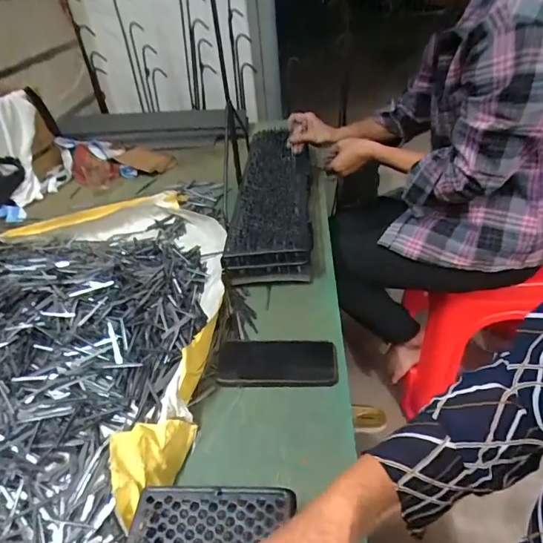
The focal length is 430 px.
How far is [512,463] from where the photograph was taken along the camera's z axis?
0.348m

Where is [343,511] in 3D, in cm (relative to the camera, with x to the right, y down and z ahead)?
(5.0, 16.6, 29.5)

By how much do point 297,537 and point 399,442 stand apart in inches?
4.31

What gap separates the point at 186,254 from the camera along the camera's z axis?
32.49 inches

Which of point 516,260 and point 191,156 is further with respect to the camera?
point 191,156

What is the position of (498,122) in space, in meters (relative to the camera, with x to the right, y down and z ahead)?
(0.382, -0.250, 0.716)

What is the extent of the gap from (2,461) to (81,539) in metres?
0.145

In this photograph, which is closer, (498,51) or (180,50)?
(498,51)

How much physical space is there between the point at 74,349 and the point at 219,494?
1.063 ft

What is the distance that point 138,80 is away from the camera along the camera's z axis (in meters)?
2.019

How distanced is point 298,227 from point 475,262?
357 mm

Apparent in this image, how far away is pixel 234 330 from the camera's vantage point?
65.8cm

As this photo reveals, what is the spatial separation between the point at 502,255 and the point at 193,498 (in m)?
0.701

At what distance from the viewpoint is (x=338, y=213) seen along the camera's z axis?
99.2cm

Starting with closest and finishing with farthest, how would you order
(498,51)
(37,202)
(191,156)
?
(498,51)
(37,202)
(191,156)

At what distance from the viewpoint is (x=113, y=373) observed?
23.25 inches

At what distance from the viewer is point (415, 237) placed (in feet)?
2.935

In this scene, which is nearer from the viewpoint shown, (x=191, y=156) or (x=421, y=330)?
(x=421, y=330)

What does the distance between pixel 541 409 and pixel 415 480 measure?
0.380 ft

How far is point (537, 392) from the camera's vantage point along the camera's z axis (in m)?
0.333

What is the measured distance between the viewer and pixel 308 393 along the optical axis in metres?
0.570

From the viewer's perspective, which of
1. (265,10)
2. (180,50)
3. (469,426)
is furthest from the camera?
(265,10)

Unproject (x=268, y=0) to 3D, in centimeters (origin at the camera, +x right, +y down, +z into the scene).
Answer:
(-1.7, -139.9, 219.5)
